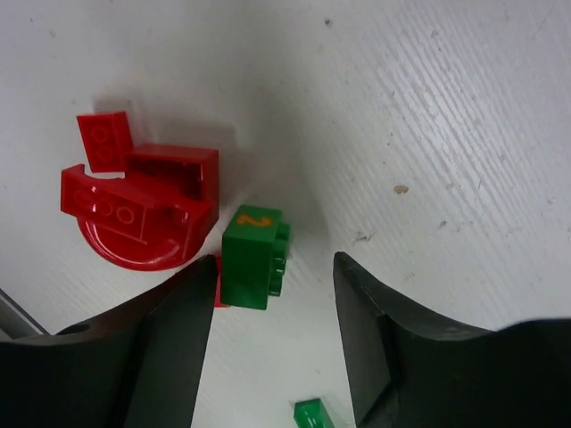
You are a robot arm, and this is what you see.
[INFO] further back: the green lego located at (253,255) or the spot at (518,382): green lego located at (253,255)
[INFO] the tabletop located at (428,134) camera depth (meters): 0.137
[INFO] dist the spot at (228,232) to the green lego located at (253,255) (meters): 0.013
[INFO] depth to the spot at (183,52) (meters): 0.135
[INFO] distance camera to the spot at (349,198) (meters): 0.151
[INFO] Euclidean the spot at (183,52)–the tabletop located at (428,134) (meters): 0.100
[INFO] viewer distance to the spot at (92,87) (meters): 0.144
